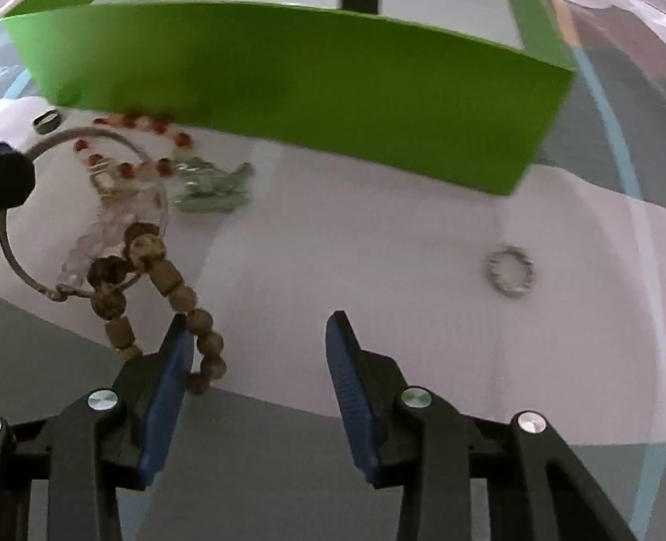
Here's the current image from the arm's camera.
The range from the camera to point [325, 291] is 15 centimeters.
Between point [179, 434] and point [161, 167], the lens is nearest to point [179, 434].
Seen from the camera, point [41, 213] lies at a depth of 16 centimeters.
The z-distance from the camera to point [449, 108] is 14 centimeters.
Point [539, 15] has a depth from the camera of 14 centimeters.
Relative to the camera, point [542, 382] sits at a depth of 14 centimeters.
